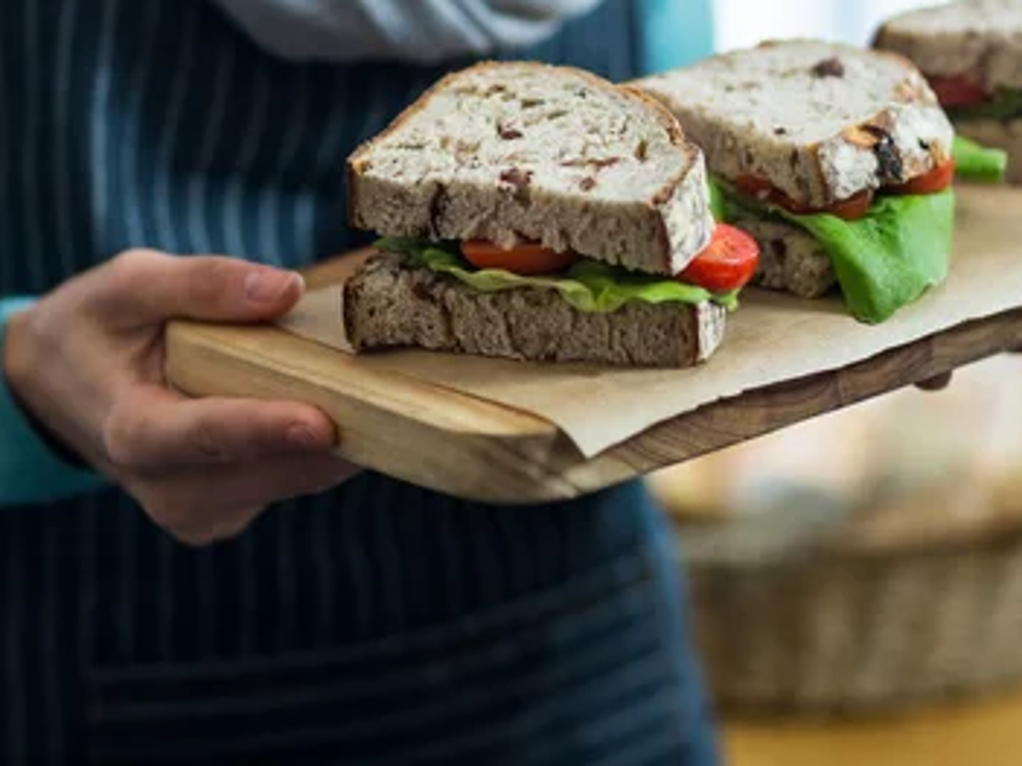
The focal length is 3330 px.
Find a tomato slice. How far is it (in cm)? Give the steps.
Pixel: (516, 257)
Edge pixels: (461, 251), (572, 263)
Apparent span = sqrt((572 - 461)^2 + (263 - 251)^2) = 112 px
Physical span ≈ 3.4 cm
Distance from the camera = focal length * physical span / apparent span = 3330 * 3.4 / 112 = 101.1 cm
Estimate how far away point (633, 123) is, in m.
1.064
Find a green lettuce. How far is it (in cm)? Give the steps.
Pixel: (566, 283)
Edge pixels: (377, 246), (738, 304)
Apparent span = sqrt((738 - 377)^2 + (304 - 246)^2) = 366 px
Physical span ≈ 11.1 cm
Distance from the camera = focal length * physical span / apparent span = 3330 * 11.1 / 366 = 101.0 cm
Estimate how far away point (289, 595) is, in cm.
120.0
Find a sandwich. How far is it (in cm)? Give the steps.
Pixel: (540, 225)
Edge pixels: (347, 193), (755, 257)
Apparent span = sqrt((755 - 347)^2 + (257 - 193)^2) = 413 px
Physical span ≈ 12.7 cm
Distance from the camera = focal length * physical span / apparent span = 3330 * 12.7 / 413 = 102.4 cm
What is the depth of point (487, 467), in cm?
94.7
